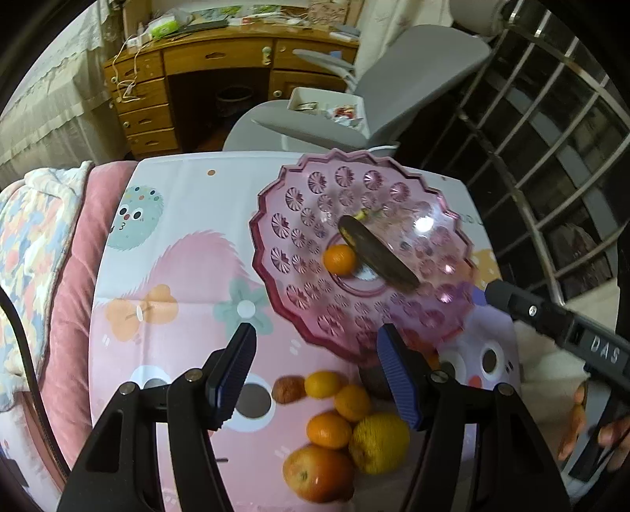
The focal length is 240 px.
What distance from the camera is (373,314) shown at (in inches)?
10.67

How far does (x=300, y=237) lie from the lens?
289 mm

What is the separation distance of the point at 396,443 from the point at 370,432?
2.8 cm

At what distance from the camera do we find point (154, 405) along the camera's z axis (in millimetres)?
60

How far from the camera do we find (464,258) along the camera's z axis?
273 mm

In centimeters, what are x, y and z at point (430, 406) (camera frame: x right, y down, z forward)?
(3.9, 4.7, 6.5)

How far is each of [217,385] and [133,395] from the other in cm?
3.2

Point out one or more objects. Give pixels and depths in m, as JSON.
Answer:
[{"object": "pink scalloped fruit plate", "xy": [299, 221], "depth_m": 0.291}, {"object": "patterned cloth", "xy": [173, 252], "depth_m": 0.276}]

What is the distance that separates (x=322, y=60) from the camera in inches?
25.25

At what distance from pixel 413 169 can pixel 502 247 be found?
12.55 inches

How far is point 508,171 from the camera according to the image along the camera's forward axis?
0.429 metres

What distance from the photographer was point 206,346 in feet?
0.789

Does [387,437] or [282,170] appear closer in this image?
[387,437]

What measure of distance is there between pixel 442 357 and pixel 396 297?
11.0 cm

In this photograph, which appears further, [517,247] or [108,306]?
[517,247]

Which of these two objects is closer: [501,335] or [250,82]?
[501,335]

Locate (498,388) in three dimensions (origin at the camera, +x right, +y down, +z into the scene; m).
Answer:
(0.069, 0.045, 0.062)

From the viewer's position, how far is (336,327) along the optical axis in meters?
0.230
